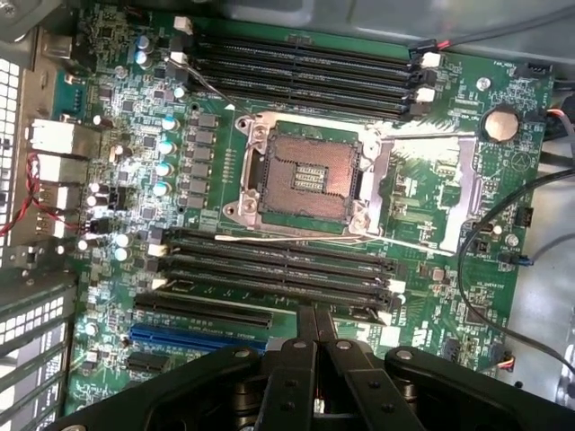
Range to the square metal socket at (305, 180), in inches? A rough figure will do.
Approximately 9 in.
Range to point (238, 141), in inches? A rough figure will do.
Approximately 9 in.
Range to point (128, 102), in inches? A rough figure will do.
Approximately 9 in.
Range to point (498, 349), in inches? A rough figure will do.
Approximately 9 in.
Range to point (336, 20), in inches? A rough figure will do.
Approximately 8 in.
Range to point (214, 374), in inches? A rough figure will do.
Approximately 4 in.
